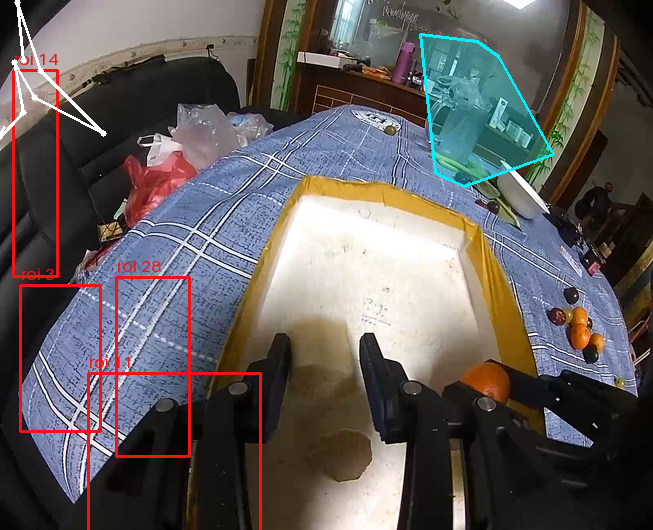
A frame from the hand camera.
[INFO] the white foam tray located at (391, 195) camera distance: 21.6 cm
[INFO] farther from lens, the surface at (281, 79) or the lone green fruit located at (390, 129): the surface at (281, 79)
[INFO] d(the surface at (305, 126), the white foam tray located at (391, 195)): 26.8 cm
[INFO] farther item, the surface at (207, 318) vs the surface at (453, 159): the surface at (453, 159)
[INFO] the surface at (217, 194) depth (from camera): 21.7 cm
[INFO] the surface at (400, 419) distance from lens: 6.7 cm
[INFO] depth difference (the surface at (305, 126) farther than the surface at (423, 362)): 22.3 cm
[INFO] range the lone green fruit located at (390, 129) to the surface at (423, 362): 48.3 cm
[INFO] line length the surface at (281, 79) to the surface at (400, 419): 159.2 cm
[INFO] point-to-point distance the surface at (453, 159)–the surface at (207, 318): 51.0 cm
